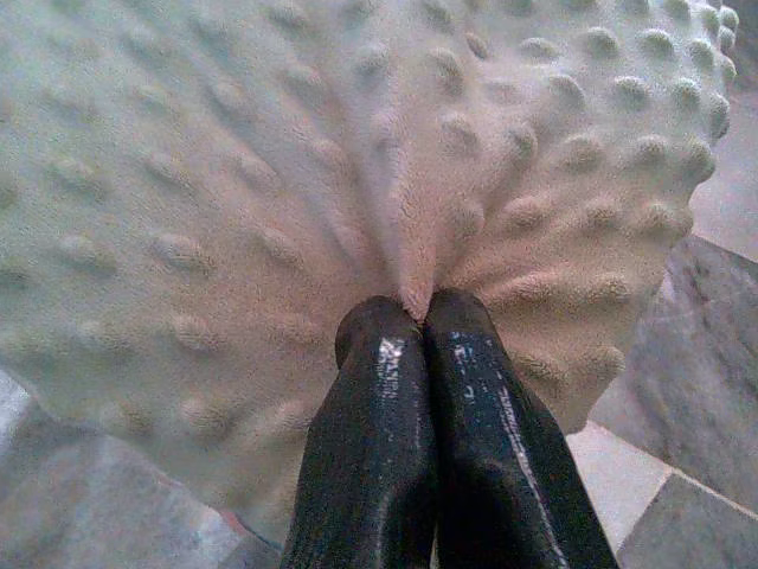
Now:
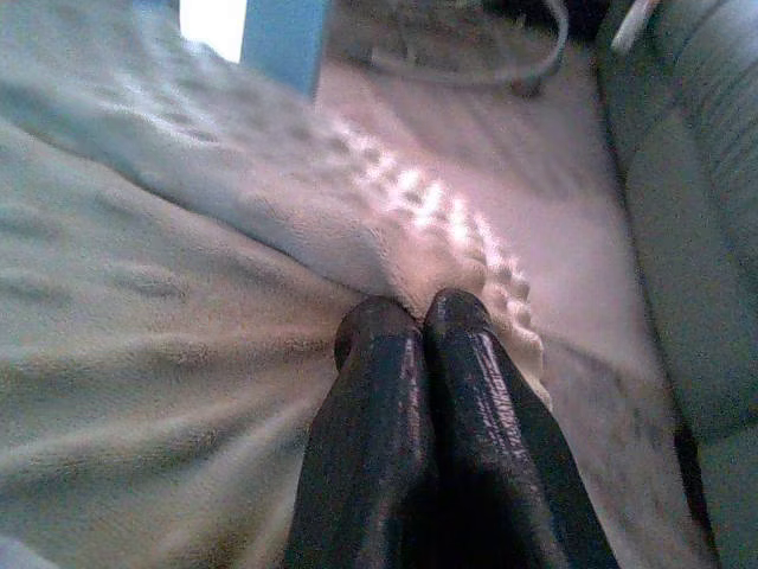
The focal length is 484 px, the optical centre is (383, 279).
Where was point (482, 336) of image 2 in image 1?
on the gripper
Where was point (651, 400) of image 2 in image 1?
out of view
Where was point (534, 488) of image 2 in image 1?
on the gripper
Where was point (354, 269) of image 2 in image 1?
moved
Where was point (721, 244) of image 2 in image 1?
out of view
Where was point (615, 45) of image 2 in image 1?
out of view
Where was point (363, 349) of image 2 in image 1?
on the gripper
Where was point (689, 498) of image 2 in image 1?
out of view
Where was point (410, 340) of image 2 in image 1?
on the gripper
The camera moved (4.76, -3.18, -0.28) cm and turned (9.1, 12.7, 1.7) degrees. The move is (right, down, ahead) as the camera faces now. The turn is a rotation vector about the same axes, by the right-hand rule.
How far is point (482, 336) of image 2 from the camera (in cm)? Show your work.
Match in image 1: it moves with the camera, so can't triangulate
Depth ≈ 7.4 cm
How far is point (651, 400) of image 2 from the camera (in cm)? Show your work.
Match in image 1: out of view, so can't triangulate
Depth ≈ 67.8 cm
